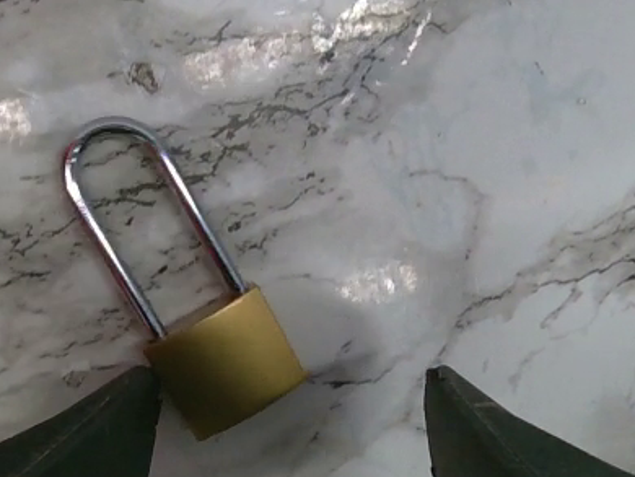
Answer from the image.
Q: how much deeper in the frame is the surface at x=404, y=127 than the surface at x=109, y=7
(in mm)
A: 22 millimeters.
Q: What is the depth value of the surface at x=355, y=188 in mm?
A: 159 millimeters.
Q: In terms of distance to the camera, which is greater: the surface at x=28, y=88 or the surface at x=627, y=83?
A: The surface at x=627, y=83.
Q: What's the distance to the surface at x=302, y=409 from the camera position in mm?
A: 163 millimeters.
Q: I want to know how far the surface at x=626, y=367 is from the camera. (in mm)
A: 192 millimeters.
